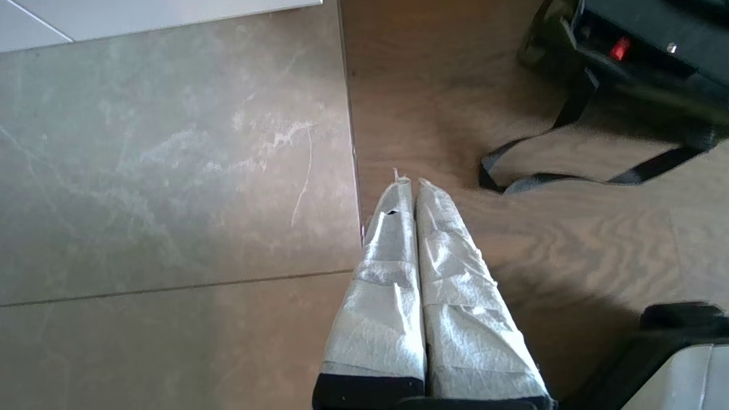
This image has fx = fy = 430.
What's the length of the vector from the surface at (345, 266) to the surface at (442, 140) in metres? Answer: ~0.241 metres
What's the length of the vector from the surface at (57, 351) to the surface at (475, 169) in metres? Answer: ~0.715 metres
What's the length of the vector from the surface at (13, 196) to the surface at (125, 169) in metres? Answer: ~0.207 metres
Give me the depth of the surface at (125, 169). In metres, please. Answer: Roughly 0.693 metres.
What's the camera depth reading for the surface at (275, 395) in metres? Answer: 0.612 metres from the camera.
Camera-to-surface at (13, 196) range in metres? Answer: Roughly 0.718 metres from the viewpoint.
what is distance of the surface at (345, 266) to the camera
In metres, please. Answer: Close to 0.631 metres.
